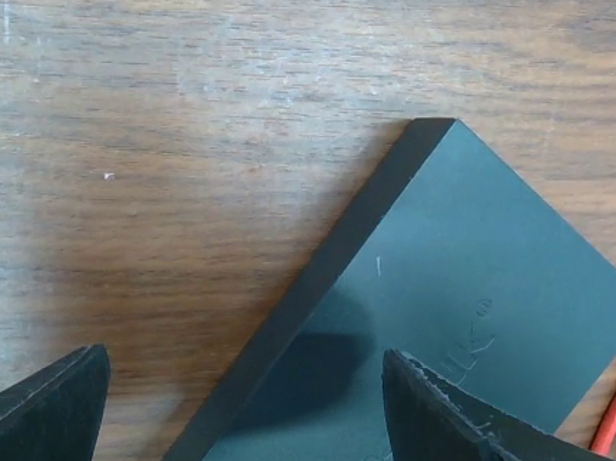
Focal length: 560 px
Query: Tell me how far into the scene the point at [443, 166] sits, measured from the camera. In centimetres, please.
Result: 15.7 centimetres
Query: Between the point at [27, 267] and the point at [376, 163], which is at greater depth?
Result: the point at [376, 163]
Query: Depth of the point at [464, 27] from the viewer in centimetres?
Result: 17.9 centimetres
